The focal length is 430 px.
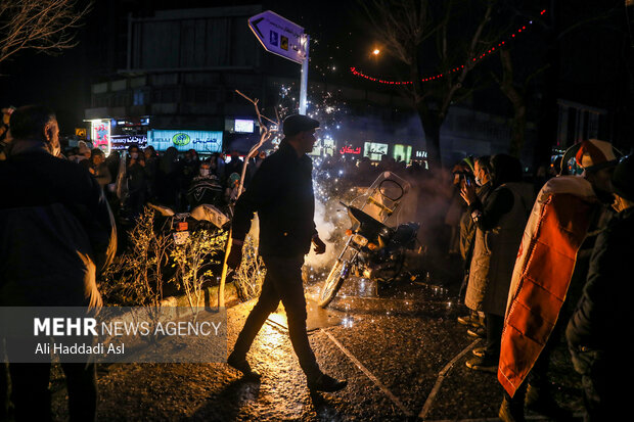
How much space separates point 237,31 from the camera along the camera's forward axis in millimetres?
25562

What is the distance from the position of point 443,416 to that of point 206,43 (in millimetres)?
27257

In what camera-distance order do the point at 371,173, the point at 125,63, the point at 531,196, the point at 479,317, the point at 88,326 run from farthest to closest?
the point at 125,63 → the point at 371,173 → the point at 479,317 → the point at 531,196 → the point at 88,326

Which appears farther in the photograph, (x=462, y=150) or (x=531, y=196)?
(x=462, y=150)

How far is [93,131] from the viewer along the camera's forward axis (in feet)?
106

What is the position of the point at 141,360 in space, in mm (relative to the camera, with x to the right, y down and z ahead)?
(-1597, 1359, 3875)

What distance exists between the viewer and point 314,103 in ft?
86.2

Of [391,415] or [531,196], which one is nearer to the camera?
[391,415]

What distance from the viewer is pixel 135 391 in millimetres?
3350

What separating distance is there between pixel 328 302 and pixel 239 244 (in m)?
2.50

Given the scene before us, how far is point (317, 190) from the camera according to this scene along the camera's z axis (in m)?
10.0

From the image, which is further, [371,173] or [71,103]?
[71,103]

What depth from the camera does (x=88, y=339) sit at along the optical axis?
2551 mm

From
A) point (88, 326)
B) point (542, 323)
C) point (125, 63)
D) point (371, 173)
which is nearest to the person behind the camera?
point (88, 326)

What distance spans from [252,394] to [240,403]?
0.46ft

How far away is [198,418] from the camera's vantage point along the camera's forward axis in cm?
307

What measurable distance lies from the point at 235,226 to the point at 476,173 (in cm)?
294

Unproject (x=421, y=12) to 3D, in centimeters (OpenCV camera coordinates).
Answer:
(325, -616, 1321)

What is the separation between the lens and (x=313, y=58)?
1049 inches

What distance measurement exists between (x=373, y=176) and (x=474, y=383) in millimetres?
8641

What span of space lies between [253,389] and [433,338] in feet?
7.24

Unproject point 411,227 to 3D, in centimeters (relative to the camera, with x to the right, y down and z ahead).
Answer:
(145, 25, 652)

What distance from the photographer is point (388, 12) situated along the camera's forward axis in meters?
13.6
